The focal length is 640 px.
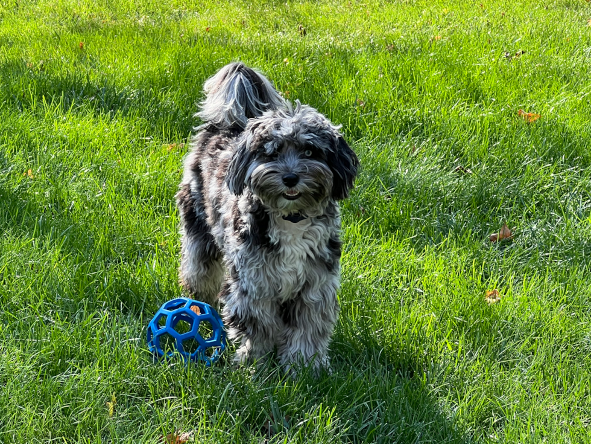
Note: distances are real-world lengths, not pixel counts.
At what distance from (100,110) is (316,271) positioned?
3.66 meters

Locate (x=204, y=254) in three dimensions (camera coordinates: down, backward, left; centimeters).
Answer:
(21, -414, 59)

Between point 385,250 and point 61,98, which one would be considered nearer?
point 385,250

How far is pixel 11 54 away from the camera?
7.41m

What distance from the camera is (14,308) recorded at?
3.76 metres

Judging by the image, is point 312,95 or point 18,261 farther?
point 312,95

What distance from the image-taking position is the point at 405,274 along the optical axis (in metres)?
4.27

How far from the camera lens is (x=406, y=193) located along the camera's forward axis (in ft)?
16.6

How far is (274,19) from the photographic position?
941 cm

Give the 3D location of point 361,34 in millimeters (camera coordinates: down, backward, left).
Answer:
(-2432, -8320, -859)

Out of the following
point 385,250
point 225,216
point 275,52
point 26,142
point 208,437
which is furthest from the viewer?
point 275,52

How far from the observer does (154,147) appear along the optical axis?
564 cm

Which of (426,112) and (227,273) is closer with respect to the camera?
(227,273)

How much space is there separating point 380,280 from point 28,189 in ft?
9.03

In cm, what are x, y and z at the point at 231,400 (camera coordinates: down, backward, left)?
(90, -321, 32)

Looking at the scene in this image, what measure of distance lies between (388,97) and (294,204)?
11.2 ft

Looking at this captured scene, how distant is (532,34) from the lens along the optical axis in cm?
796

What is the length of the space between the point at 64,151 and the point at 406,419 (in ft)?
12.1

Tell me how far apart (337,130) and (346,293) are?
120 centimetres

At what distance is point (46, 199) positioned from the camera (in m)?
4.80

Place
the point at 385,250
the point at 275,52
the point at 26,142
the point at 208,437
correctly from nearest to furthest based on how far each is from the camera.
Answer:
the point at 208,437
the point at 385,250
the point at 26,142
the point at 275,52

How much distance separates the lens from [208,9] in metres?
10.1

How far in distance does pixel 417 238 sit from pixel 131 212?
84.0 inches
